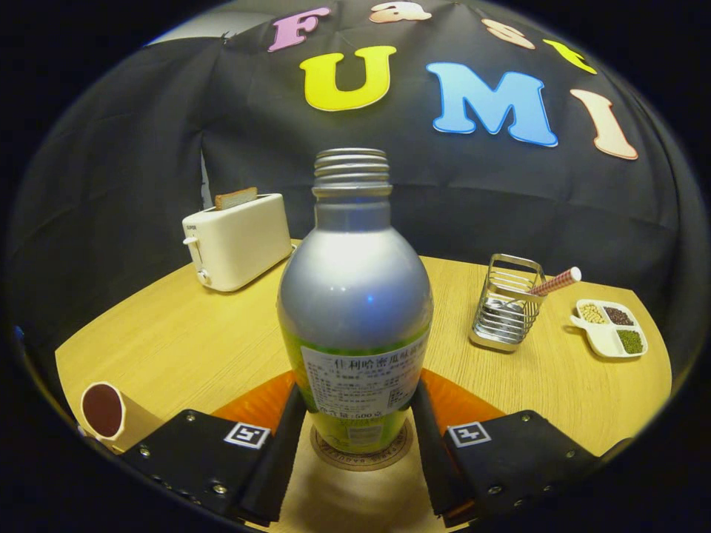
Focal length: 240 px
Less than 20 cm from the camera: is that where the capless bottle near x=355, y=296 is? Yes or no?
Answer:
yes
Compute the depth of the round wooden bench near x=192, y=341 in camera coordinates. Answer in centimetres.
Answer:
30.4 cm
Depth estimate for pixel x=221, y=175, please. Answer in centimetres.
Answer:
86.5 cm
Range to pixel x=382, y=336, in centimetres?
Answer:
7.6 cm
Distance of pixel x=467, y=359 from the lens, in centimetres?
Answer:
23.8 cm
What's the camera depth reading for the cream toaster near x=238, y=240, in centimetres?
Answer:
41.7 cm
